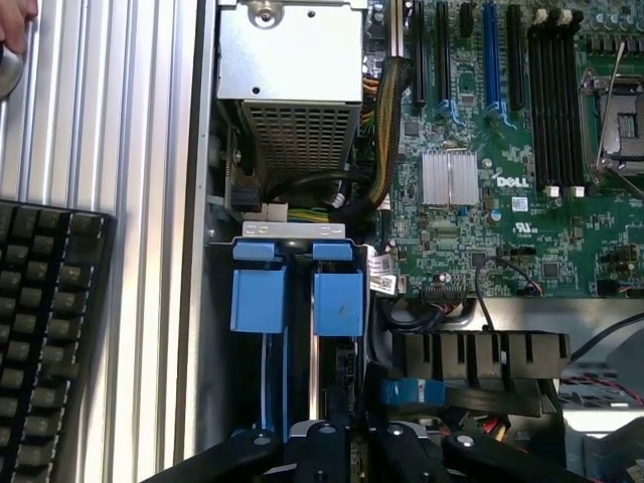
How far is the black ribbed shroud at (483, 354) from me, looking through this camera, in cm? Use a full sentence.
The z-distance from the camera to the black ribbed shroud at (483, 354) is 22.6 cm.
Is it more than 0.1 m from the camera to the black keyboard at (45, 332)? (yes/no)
yes
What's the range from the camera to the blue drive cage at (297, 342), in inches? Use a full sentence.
From where the picture was taken, the blue drive cage at (297, 342) is about 7.9 in away.
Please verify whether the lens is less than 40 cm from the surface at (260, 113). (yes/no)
yes
